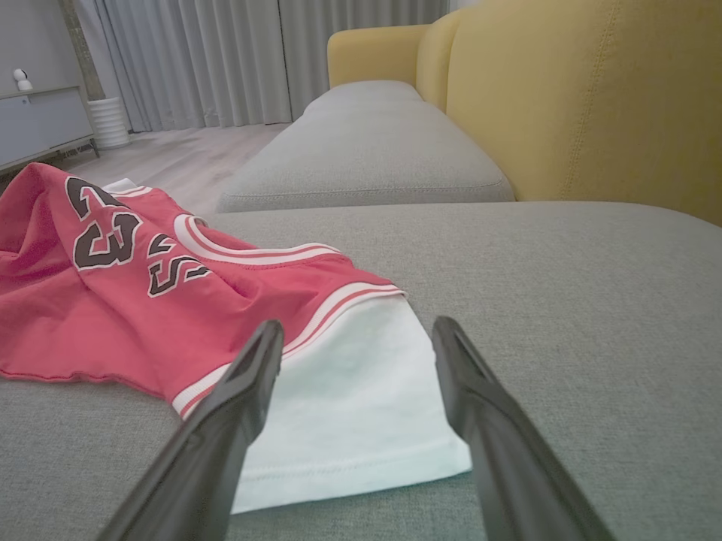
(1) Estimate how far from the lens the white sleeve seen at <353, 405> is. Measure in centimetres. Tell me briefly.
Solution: 19.2 centimetres, roughly.
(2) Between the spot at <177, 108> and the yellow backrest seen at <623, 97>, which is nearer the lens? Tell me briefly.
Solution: The yellow backrest seen at <623, 97>, I think.
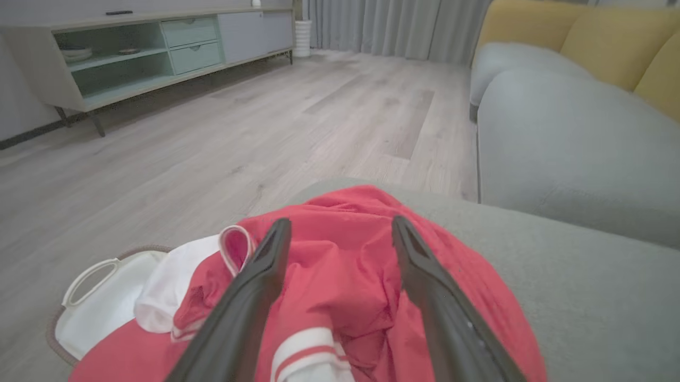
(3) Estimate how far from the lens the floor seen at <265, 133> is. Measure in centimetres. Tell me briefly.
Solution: 138.3 centimetres, roughly.
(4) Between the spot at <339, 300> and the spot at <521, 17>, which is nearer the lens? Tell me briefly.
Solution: The spot at <339, 300>, I think.
